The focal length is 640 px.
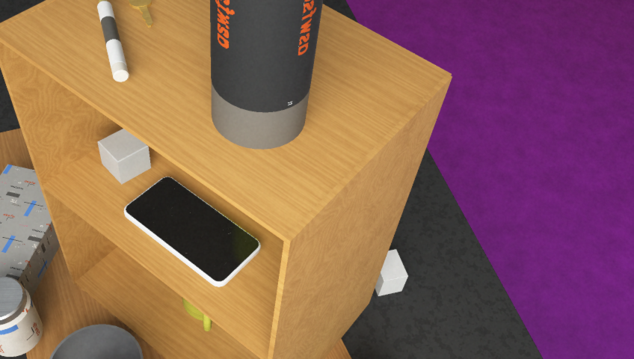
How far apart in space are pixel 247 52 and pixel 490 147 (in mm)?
1794

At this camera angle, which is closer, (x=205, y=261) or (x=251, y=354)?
(x=205, y=261)

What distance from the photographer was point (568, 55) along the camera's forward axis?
97.77 inches

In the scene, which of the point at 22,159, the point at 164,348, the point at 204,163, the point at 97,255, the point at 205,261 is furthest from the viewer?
the point at 22,159

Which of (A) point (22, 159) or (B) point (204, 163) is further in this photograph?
(A) point (22, 159)

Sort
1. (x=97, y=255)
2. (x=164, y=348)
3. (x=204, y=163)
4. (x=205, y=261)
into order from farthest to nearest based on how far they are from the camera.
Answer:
(x=97, y=255) > (x=164, y=348) > (x=205, y=261) > (x=204, y=163)

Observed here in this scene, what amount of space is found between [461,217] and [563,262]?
972mm

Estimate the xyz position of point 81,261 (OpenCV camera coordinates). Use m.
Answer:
(-0.310, 0.108, 0.848)

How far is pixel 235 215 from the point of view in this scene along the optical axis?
708 mm

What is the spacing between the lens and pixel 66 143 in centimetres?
69.9

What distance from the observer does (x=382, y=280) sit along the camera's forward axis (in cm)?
88.4

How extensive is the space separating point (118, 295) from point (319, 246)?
0.443 meters

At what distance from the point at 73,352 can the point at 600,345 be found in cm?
139.4

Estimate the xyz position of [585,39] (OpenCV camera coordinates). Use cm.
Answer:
(107.2, -55.9, 256.7)

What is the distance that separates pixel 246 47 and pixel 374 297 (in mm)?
563

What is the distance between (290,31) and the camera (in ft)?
1.364

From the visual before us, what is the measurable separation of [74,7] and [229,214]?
26.2cm

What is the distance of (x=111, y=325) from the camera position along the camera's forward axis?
0.799 meters

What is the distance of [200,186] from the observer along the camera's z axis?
0.728 meters

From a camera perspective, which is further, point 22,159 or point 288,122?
point 22,159

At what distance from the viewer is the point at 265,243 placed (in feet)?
2.262

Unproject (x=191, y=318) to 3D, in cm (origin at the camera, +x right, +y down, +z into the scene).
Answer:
(-16.6, 18.4, 84.7)

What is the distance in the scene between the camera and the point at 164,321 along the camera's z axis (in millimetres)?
840
